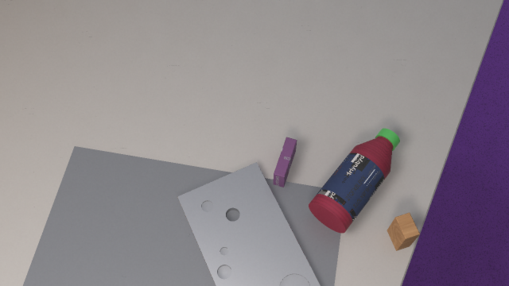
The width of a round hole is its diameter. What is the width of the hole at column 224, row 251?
0.01 m

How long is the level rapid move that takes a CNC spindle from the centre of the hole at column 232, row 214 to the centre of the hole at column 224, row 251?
0.05 m

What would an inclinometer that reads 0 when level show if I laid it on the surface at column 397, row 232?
90 deg

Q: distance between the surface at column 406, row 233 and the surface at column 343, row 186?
0.09 m

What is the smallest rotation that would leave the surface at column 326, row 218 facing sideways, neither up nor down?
0 deg

